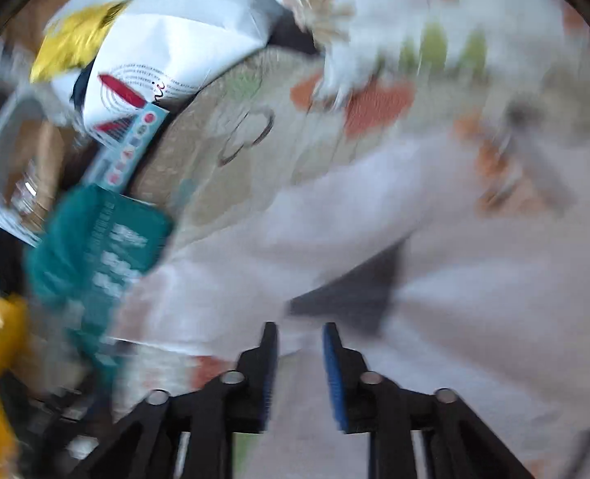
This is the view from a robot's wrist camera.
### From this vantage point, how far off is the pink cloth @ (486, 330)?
roughly 10.8 centimetres

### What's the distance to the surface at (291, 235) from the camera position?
roughly 22.6 centimetres

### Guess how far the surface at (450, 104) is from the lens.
roughly 18.2 centimetres

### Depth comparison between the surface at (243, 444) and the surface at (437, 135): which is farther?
the surface at (437, 135)

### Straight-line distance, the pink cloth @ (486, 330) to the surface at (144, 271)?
roughly 40.0 centimetres

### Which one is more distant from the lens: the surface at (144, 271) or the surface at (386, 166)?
the surface at (144, 271)

